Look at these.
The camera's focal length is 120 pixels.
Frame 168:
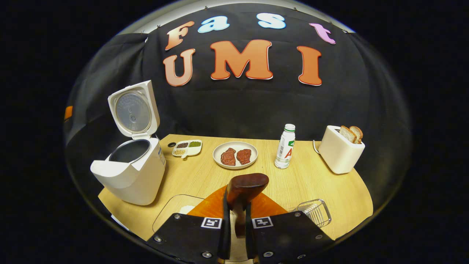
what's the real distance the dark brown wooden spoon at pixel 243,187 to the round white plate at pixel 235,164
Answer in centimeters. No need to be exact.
42 cm
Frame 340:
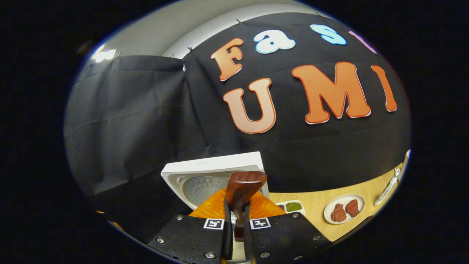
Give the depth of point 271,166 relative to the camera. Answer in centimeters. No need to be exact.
67 cm
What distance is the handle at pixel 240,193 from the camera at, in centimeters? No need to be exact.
8 cm
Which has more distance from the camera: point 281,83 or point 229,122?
point 229,122
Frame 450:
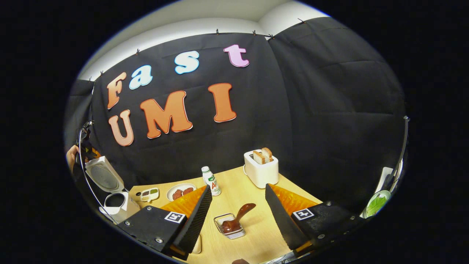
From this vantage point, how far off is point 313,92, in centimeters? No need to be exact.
66 cm
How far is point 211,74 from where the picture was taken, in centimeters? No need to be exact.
74 cm
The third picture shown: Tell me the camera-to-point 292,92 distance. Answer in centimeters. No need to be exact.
86 cm
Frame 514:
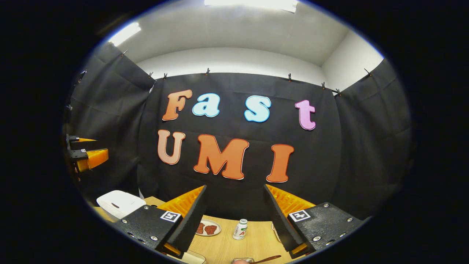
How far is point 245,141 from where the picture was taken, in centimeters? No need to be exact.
78 cm
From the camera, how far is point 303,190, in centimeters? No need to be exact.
66 cm
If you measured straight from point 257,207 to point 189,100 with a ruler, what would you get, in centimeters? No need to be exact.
109 cm
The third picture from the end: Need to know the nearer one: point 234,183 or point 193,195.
point 234,183
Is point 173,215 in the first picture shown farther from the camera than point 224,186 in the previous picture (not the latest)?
no
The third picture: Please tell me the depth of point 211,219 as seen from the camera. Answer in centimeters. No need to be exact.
36 cm
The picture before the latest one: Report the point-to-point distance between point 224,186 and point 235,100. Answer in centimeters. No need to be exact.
65 cm
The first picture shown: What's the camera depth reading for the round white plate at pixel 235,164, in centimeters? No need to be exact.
48 cm
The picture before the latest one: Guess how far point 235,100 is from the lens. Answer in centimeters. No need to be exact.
82 cm
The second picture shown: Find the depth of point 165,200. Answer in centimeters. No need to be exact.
55 cm
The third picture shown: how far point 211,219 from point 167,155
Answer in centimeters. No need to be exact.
61 cm
